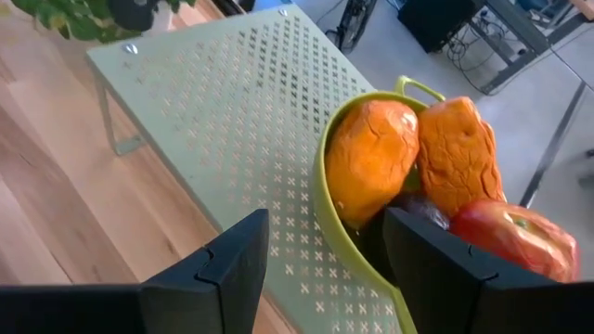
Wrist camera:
dist the pale green perforated stand at (232, 111) to the red apple at (507, 241)?
[1] 40 cm [2] 10 cm [3] 5 cm [4] 20 cm

4

Report the depth value at the pale green perforated stand at (232, 111).
[1] 45 cm [2] 80 cm [3] 145 cm [4] 25 cm

4

I'd like to know how much farther the surface at (72, 173) is than the red apple at (507, 241) from where the camera is.
[1] 9 cm [2] 18 cm

2

What's the distance from my viewpoint to the surface at (65, 19)?
[1] 56 cm [2] 32 cm

2

Any idea how far the surface at (391, 158) is from the surface at (246, 149)?
[1] 6 cm [2] 3 cm [3] 11 cm [4] 2 cm

3

Compared with the surface at (391, 158), is the surface at (246, 149) farther from the camera?
[1] No [2] Yes

2

